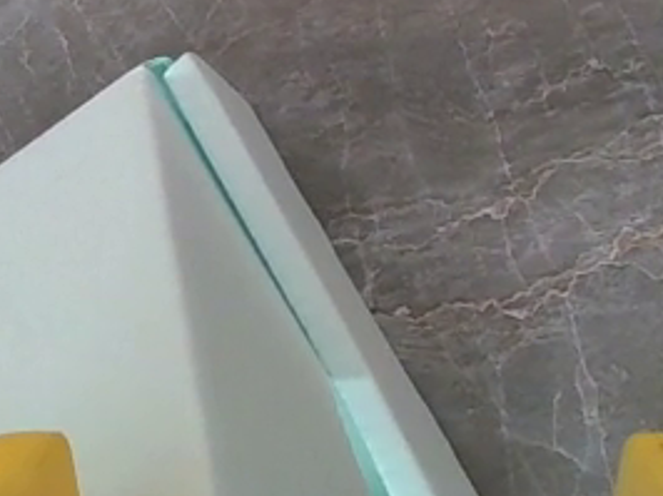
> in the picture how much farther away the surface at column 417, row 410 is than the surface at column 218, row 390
47 mm
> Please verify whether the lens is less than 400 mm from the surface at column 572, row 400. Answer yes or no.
yes
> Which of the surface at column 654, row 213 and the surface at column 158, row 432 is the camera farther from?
the surface at column 654, row 213
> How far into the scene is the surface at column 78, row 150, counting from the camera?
164 mm
